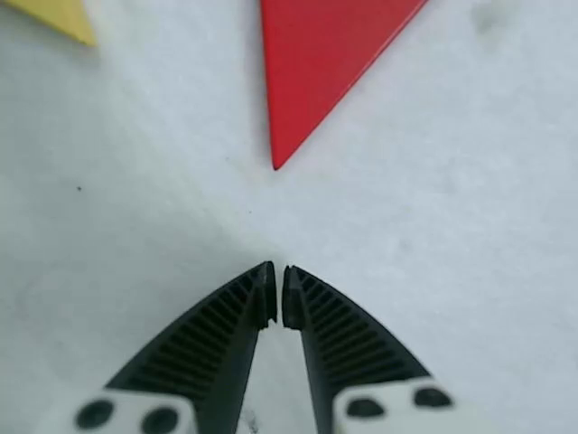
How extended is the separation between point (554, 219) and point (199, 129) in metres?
0.116

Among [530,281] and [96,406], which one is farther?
[530,281]

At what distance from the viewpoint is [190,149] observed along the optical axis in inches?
4.74

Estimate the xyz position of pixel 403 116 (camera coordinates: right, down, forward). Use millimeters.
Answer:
(30, -30, 121)

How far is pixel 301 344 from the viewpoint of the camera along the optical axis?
14.3 cm

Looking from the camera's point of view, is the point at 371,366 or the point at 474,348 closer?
the point at 371,366

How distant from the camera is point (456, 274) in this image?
137mm

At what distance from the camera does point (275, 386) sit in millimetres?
148

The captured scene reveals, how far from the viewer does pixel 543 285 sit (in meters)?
0.140

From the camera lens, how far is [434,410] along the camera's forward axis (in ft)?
0.241

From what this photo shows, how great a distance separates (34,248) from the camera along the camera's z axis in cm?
12.6

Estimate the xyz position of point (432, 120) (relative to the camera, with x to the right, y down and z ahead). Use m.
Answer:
(0.039, -0.029, 0.122)

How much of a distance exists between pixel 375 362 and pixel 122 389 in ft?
0.169

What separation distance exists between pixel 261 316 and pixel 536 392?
11.3 centimetres

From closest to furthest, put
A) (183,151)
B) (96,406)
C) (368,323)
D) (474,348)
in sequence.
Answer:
(96,406) < (368,323) < (183,151) < (474,348)

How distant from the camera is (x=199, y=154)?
12.1 cm

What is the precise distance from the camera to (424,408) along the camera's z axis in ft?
0.244

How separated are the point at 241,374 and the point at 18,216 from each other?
0.083 metres

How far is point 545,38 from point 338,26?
0.061 metres

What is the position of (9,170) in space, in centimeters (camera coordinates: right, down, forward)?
(-8.5, -1.4, 11.9)

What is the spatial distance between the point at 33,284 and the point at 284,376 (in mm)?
89

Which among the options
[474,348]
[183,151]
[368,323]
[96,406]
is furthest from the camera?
[474,348]

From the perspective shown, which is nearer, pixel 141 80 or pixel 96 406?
pixel 96 406
